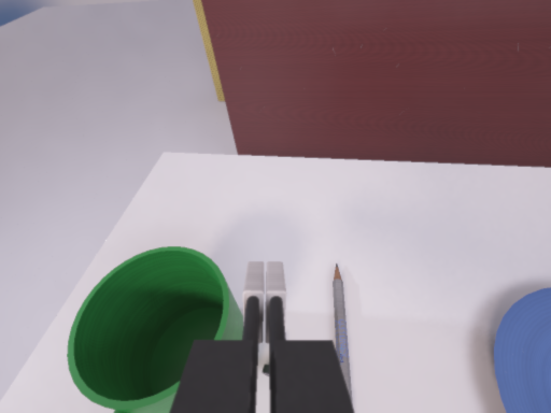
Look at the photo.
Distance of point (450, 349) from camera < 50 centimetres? Yes.
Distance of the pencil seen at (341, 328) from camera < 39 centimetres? Yes.
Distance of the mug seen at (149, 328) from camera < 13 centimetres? No.
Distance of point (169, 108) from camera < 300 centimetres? Yes.
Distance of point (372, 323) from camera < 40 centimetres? Yes.
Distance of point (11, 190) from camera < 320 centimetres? Yes.
